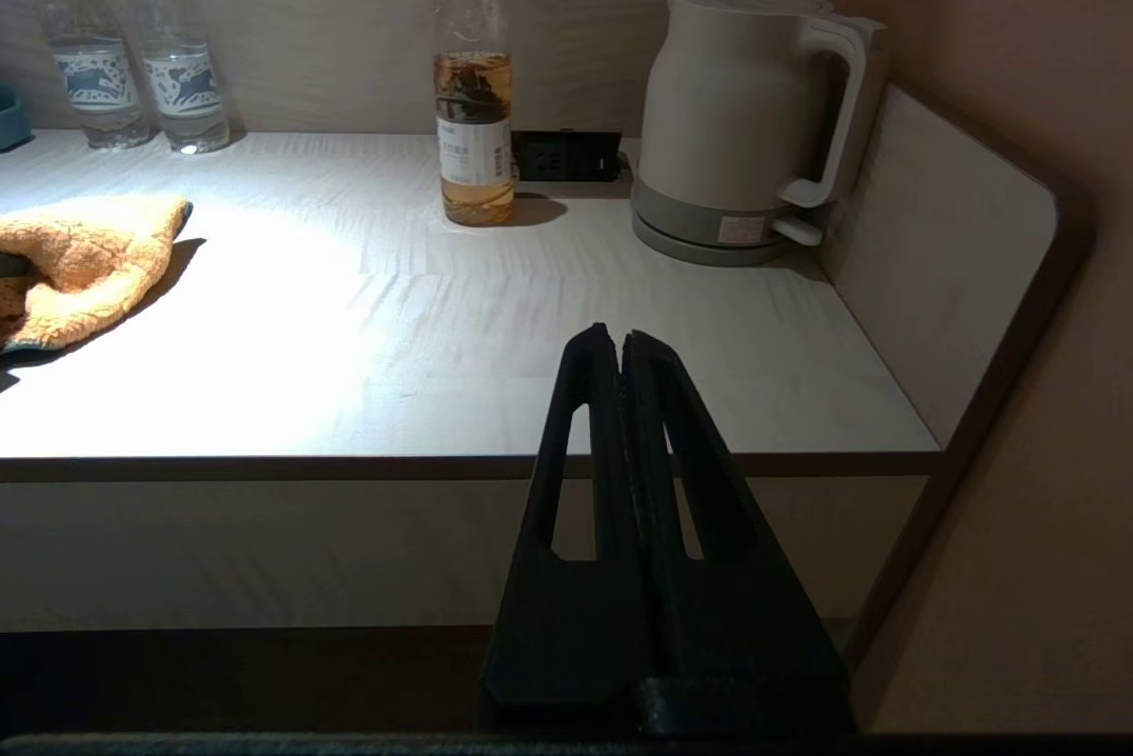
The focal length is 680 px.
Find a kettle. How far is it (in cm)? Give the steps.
Pixel: (739, 82)
Endpoints: (645, 112), (863, 149)
Apparent size = √((863 − 645)² + (149 − 112)²) = 221 px
True size ≈ 16.7 cm
Distance = focal length × true size / apparent size = 680 × 16.7 / 221 = 51.4 cm
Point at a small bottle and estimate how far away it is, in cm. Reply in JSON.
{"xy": [88, 66], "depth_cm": 66.3}
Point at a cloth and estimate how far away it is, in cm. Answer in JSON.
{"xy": [93, 240], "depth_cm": 46.5}
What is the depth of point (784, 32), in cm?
45.3
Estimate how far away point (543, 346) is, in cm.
46.1
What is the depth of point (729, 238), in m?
0.54
